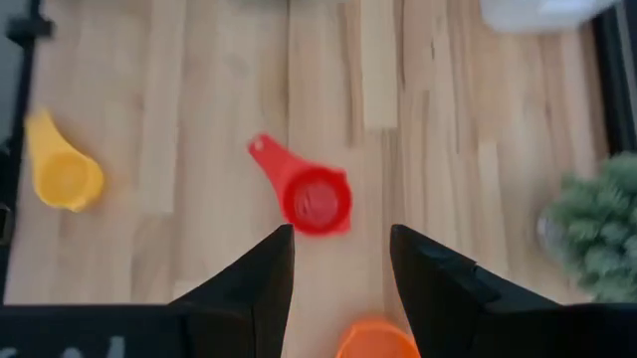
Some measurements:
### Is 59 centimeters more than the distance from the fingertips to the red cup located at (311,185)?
Yes

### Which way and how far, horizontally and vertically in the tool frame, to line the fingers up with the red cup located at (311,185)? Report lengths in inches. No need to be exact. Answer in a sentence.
The sideways and vertical offset from the gripper's axis to the red cup located at (311,185) is 1 inch to the left and 3 inches down.

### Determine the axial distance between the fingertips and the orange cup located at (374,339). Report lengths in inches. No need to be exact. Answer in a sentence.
Depth-wise, along the approach, the orange cup located at (374,339) lies in front of the fingers by 7 inches.

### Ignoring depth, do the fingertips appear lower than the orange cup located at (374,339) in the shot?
No.

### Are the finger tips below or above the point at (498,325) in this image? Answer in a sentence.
In the image, the finger tips are above the point at (498,325).

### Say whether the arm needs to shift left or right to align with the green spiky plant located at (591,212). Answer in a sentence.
In this image, the green spiky plant located at (591,212) sits on the gripper's right.

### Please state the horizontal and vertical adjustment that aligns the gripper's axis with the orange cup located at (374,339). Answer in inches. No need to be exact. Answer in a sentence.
The sideways and vertical offset from the gripper's axis to the orange cup located at (374,339) is 2 inches to the right and 9 inches down.

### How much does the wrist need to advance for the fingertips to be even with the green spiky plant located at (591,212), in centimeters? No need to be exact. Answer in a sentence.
To be level with the green spiky plant located at (591,212), the gripper must still advance 16 centimeters.

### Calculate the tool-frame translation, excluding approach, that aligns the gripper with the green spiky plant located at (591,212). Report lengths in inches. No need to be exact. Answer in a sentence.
To center the green spiky plant located at (591,212) on the tool axis, the gripper moves 9 inches to the right and 3 inches down.

